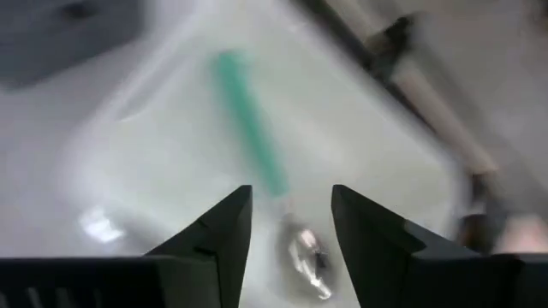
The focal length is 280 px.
Prompt: How far is pixel <345, 96> from the teal-handled spoon near <258, 139>? Measure in cm.
Response: about 9.3 cm

Prompt: Tell me which of the teal-handled spoon near <258, 139> and pixel <197, 227> is more distant from the lens.
Response: the teal-handled spoon near <258, 139>

Prompt: which is deeper pixel <345, 96> or pixel <93, 76>
Response: pixel <345, 96>

Prompt: Guess how far pixel <475, 242> is from the lens. Measure in cm.
Response: about 26.5 cm

Prompt: Estimate the true distance between pixel <402, 32> and pixel <232, 245>. Measure in cm.
Response: about 27.2 cm

